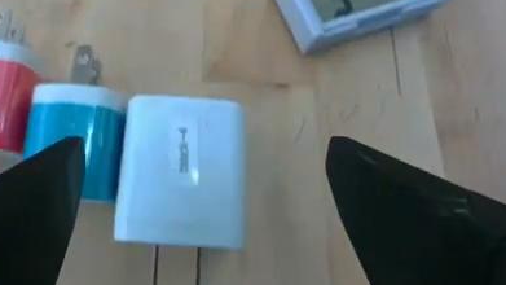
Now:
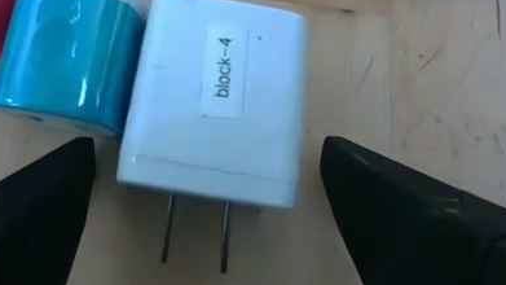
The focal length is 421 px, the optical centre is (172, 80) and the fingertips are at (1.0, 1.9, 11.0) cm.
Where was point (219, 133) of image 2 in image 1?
[184, 198]
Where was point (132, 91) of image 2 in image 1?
[119, 174]
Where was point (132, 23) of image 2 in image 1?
[116, 121]
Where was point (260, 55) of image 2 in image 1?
[209, 137]
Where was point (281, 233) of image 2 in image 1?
[242, 266]
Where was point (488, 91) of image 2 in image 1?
[394, 136]
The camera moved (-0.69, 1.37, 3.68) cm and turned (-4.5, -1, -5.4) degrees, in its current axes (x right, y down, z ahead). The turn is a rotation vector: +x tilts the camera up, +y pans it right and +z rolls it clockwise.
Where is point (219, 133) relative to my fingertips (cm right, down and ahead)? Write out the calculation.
In image 1: (184, 198)
Lens distortion: small
With the camera's turn undone = (184, 198) rotated by (4.5, 1, 5.4) degrees = (182, 164)
Parallax in x = 182 - 219 = -37 px
Pixels from centre = 182 - 172 = 10 px
Depth = (focal length * move right - pixels from centre * move ahead) / parallax = (421 * (-0.69) - 10 * 3.68) / (-37) = (-290.49 - 36.8) / (-37) = -327.29 / (-37) = 8.8 cm
Right of the camera = (x - centre x) * depth / focal length = (219 - 172) * 8.8 / 421 = 1.0 cm
Down from the camera = (y - centre y) * depth / focal length = (133 - 80) * 8.8 / 421 = 1.1 cm
From the fingertips = (right, down, depth) - fingertips = (1.0, 1.1, 8.8) - (1.0, 1.9, 11.0) = (0.0, -0.8, -2.2) cm
Between the fingers? maybe
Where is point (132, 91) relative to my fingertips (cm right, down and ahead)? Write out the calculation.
In image 1: (119, 174)
Lens distortion: small
With the camera's turn undone = (119, 174) rotated by (4.5, 1, 5.4) degrees = (120, 135)
Parallax in y = 135 - 91 = 44 px
Pixels from centre = 135 - 80 = 55 px
Depth = (focal length * move down - pixels from centre * move ahead) / parallax = (421 * 1.37 - 55 * 3.68) / 44 = (576.77 - 202.4) / 44 = 374.37 / 44 = 8.5 cm
Right of the camera = (x - centre x) * depth / focal length = (132 - 172) * 8.5 / 421 = -0.8 cm
Down from the camera = (y - centre y) * depth / focal length = (91 - 80) * 8.5 / 421 = 0.2 cm
From the fingertips = (right, down, depth) - fingertips = (-0.8, 0.2, 8.5) - (1.0, 1.9, 11.0) = (-1.8, -1.7, -2.5) cm
Between the fingers? no
